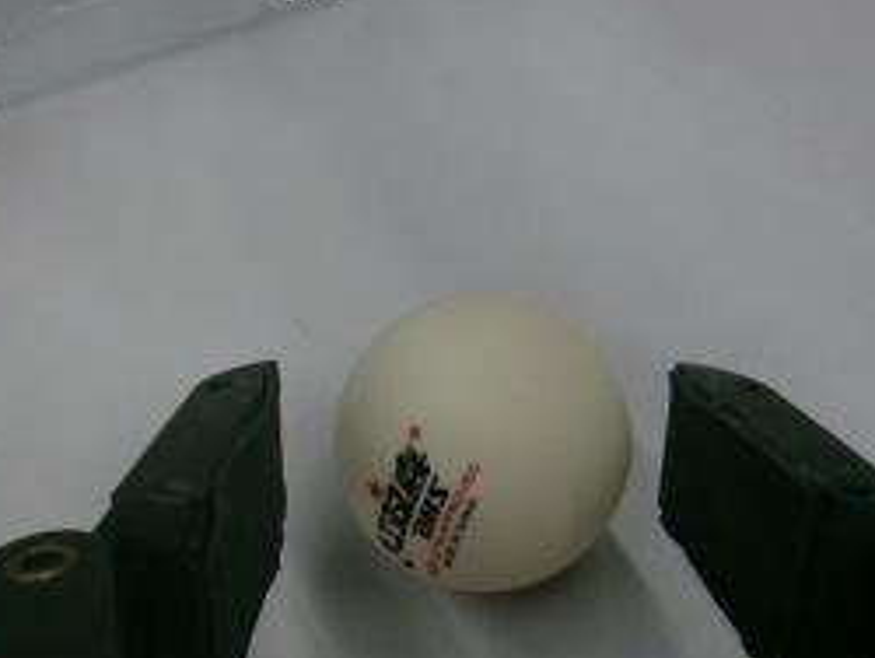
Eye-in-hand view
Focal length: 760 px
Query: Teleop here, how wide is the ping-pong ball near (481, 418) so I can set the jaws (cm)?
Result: 3.6 centimetres
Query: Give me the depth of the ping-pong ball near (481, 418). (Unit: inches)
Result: 3.4 inches
